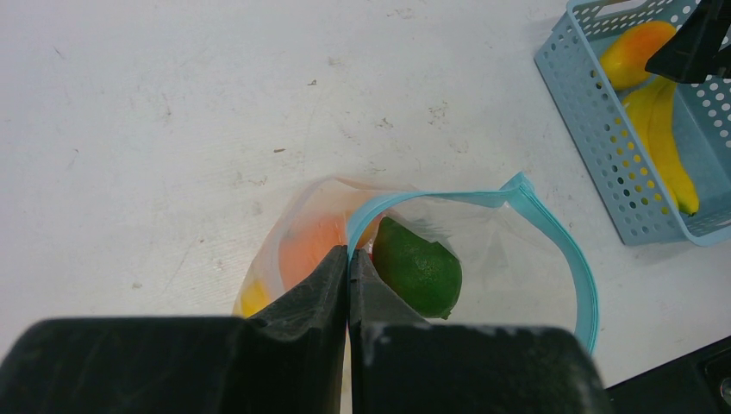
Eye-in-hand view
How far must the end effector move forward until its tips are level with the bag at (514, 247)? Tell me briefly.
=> 15.5 centimetres in the pointing direction.
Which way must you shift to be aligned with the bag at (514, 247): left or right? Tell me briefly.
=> Hmm, right.
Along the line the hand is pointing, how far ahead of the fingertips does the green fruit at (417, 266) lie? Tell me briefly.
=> The green fruit at (417, 266): 6.3 centimetres.
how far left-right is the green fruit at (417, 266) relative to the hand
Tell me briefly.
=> Estimate: 4.5 centimetres to the right.
